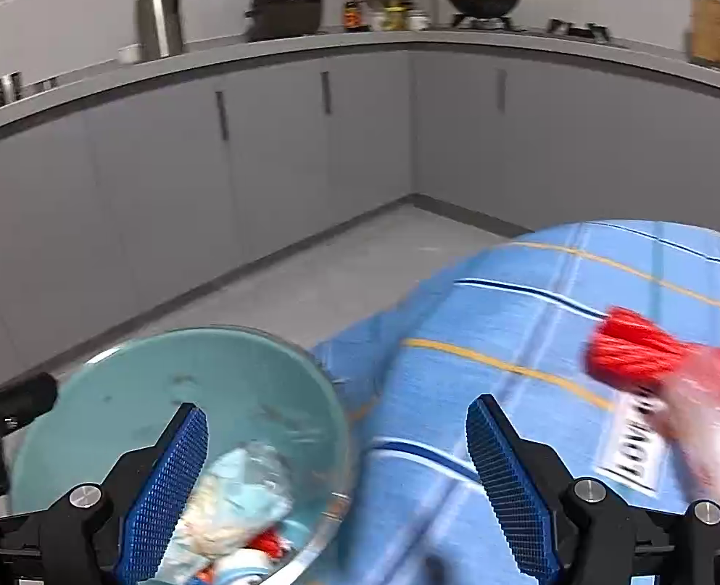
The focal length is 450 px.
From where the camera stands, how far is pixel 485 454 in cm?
10.3

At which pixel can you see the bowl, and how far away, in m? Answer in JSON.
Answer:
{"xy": [164, 388], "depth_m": 0.328}

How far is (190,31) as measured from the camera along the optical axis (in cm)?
147.5

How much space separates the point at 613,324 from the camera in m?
0.23

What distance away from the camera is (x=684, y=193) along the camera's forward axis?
1070mm

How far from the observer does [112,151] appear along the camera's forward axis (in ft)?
3.22

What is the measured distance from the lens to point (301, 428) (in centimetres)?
32.5

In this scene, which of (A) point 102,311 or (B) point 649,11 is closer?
(A) point 102,311

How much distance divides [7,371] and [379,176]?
1483 mm

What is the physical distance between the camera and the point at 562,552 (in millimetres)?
64

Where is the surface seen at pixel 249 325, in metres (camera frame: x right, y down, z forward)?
(-0.332, 0.098, 1.315)

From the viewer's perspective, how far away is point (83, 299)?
108.2 centimetres

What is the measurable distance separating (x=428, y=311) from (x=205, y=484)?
235 millimetres

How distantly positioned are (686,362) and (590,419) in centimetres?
6.0

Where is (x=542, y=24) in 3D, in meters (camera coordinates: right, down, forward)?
(0.824, -1.173, 1.601)

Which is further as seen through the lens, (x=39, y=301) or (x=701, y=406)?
(x=39, y=301)

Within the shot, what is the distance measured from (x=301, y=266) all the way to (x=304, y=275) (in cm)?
6.6

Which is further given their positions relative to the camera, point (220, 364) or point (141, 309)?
point (141, 309)
